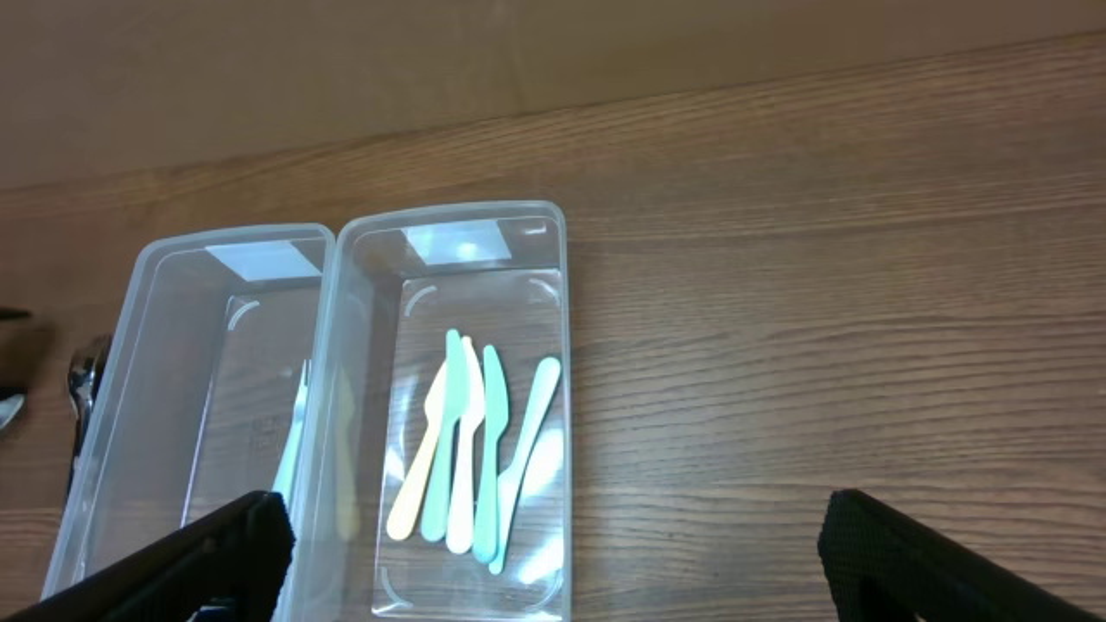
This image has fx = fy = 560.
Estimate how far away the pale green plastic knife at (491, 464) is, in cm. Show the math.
Actual size ≈ 16.1 cm
Edge pixels: (486, 562), (498, 359)
Size in pixels = √((498 − 486)² + (562 − 359)²) = 203 px
Distance = focal length × actual size / size in pixels = 560 × 16.1 / 203 = 44.4 cm
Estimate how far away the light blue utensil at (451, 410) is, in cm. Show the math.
Actual size ≈ 16.7 cm
Edge pixels: (433, 541), (461, 339)
Size in pixels = √((461 − 433)² + (541 − 339)²) = 204 px
Distance = focal length × actual size / size in pixels = 560 × 16.7 / 204 = 45.8 cm
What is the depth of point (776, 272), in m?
0.484
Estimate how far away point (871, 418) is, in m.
0.428
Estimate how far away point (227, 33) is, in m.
0.485
